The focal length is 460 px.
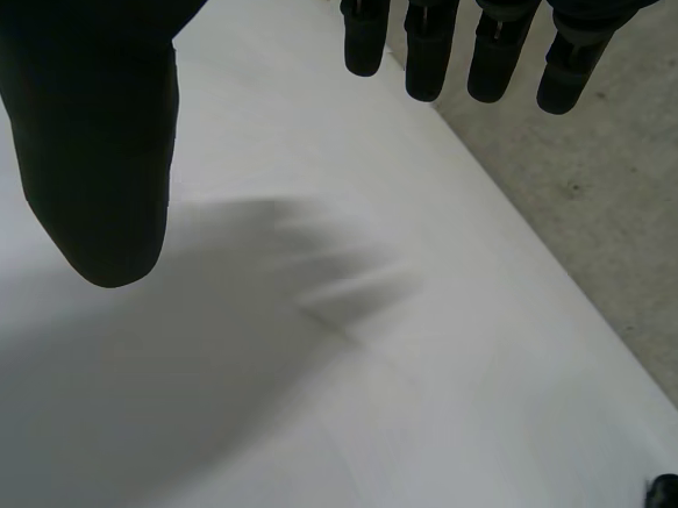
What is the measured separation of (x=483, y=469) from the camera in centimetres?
22.4

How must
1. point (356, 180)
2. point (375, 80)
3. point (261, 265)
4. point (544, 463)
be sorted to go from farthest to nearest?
point (375, 80), point (356, 180), point (544, 463), point (261, 265)

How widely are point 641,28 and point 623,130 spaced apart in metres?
0.119

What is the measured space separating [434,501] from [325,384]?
67 mm

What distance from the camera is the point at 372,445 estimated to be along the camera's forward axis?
186 millimetres

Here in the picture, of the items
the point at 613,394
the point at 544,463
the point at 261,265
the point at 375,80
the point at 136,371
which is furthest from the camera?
the point at 375,80

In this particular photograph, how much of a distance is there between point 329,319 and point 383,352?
3.4 centimetres

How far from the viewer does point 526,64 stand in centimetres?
61.4

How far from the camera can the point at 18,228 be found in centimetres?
14.6

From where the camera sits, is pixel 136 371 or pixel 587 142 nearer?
pixel 136 371

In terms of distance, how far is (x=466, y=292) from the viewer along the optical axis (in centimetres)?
33.8

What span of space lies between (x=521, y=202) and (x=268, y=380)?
0.561 m

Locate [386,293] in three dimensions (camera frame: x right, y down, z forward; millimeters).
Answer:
(27, 23, 264)

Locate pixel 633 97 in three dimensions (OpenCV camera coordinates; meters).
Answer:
(0.361, -0.193, 0.552)

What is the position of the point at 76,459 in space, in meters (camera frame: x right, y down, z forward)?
(-0.067, 0.053, 0.117)

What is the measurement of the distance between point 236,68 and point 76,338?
23.8 cm

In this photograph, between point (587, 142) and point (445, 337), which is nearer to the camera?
point (445, 337)

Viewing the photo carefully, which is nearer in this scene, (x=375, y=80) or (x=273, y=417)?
(x=273, y=417)

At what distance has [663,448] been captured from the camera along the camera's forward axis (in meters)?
0.430

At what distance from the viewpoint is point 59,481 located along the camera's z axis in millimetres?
112

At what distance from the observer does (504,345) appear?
12.79 inches

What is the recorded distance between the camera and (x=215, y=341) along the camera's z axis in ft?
0.548

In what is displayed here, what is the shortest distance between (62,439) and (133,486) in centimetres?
2.2
